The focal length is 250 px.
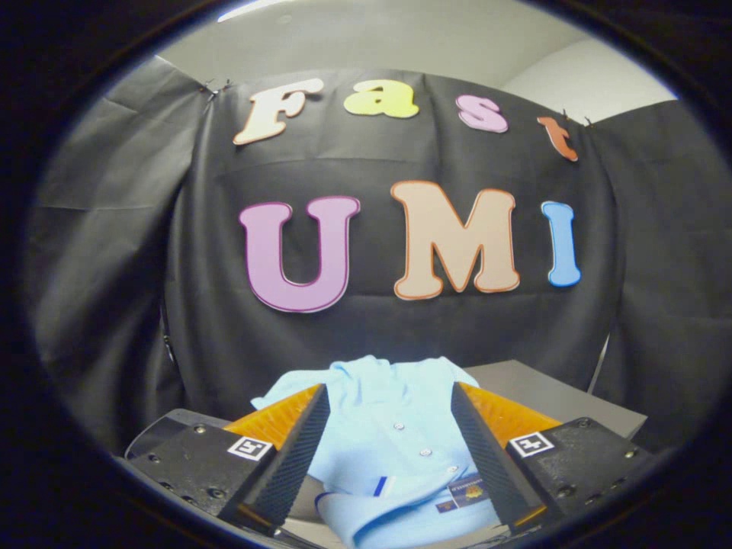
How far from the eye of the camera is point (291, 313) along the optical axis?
0.552 m

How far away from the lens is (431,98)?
55.0cm

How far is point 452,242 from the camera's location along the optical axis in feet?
1.734

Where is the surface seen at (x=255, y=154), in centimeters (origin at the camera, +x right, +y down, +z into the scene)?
(-29.8, -35.8, 53.4)

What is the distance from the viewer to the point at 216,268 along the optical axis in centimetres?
54.9

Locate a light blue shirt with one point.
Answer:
[390, 435]

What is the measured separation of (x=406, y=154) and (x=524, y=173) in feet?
1.156

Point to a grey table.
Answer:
(558,401)

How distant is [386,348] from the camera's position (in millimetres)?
545

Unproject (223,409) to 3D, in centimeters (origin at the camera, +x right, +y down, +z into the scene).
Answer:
(-43.6, 43.9, 53.5)

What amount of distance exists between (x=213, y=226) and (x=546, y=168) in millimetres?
966

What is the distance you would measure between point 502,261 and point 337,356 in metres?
0.471

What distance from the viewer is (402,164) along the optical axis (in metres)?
0.537

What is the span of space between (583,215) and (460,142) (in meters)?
0.486

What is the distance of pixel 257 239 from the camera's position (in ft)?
1.788

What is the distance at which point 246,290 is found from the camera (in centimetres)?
55.4
